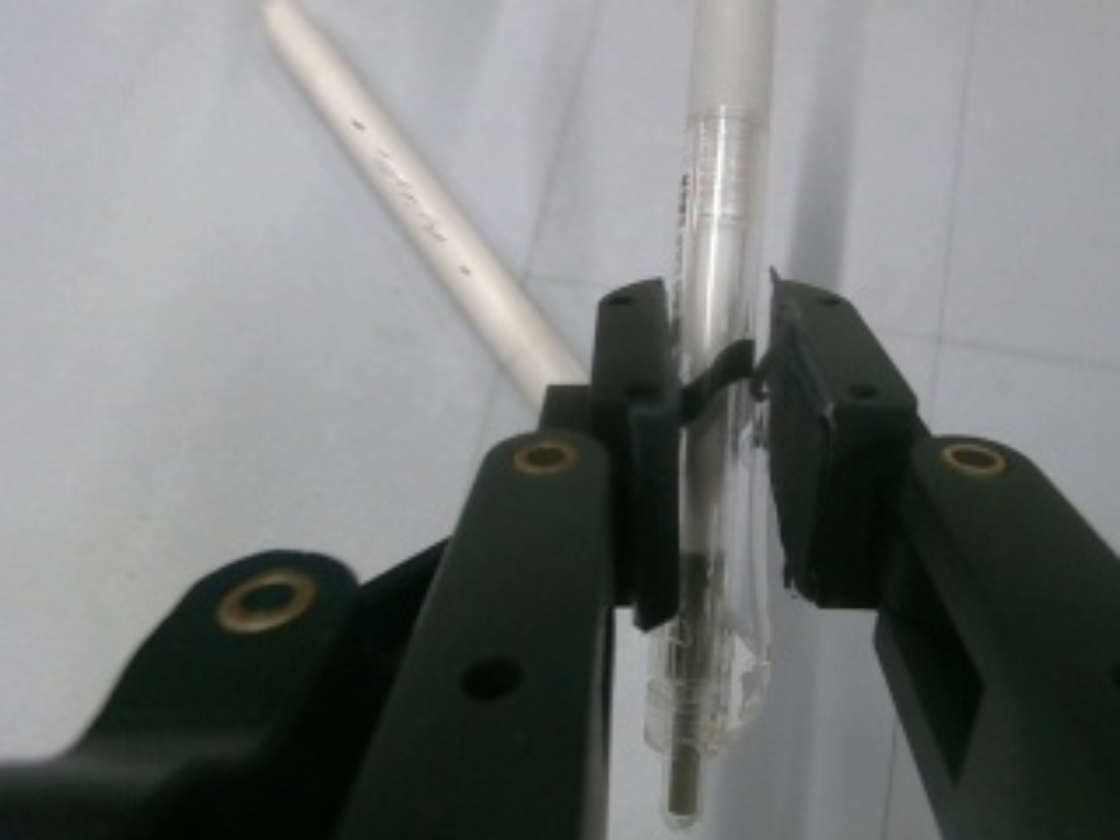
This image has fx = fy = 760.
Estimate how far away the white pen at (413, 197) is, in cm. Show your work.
Real span: about 1.3 cm
Edge pixels: (393, 213), (437, 179)
Span in the image = sqrt((437 - 393)^2 + (213 - 179)^2) = 56 px
Depth = focal length * real span / span in the image = 760 * 1.3 / 56 = 17.6 cm
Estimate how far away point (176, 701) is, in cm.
5.3
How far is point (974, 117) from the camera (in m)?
0.176
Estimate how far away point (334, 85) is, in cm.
18.9
